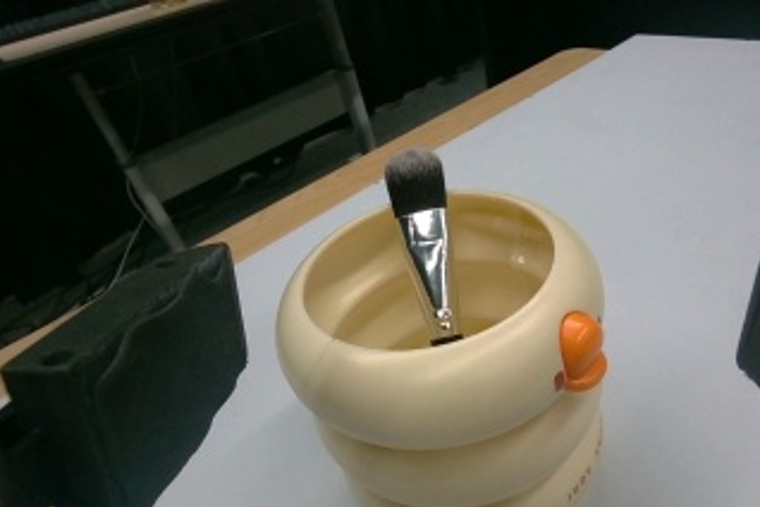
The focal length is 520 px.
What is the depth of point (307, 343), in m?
0.142
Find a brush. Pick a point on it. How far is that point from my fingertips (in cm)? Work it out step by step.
Where the fingertips would meet: at (500, 296), depth ≈ 11.2 cm
Brush: at (414, 173), depth ≈ 18.2 cm
Forward = object depth - fingertip depth = 18.2 - 11.2 = 7.0 cm
Right of the fingertips ≈ -2.4 cm
Down from the fingertips ≈ -4.2 cm
Distance = √(forward² + right² + down²) = √(7.0² + (-2.4)² + (-4.2)²) = 8.5 cm
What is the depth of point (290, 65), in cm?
178.6
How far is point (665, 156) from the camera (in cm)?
38.6
